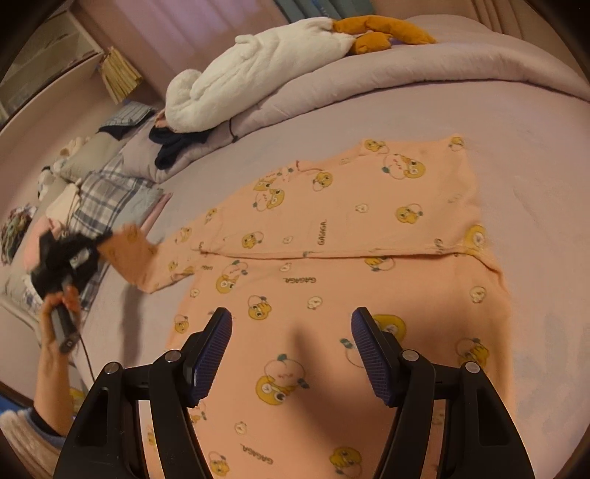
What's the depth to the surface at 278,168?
314 mm
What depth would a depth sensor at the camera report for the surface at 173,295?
280 mm
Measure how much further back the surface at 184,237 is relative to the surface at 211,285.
104 mm
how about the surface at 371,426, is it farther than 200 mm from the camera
no
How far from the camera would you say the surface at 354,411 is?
115 mm
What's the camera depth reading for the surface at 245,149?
444 mm
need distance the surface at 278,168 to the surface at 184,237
189 mm
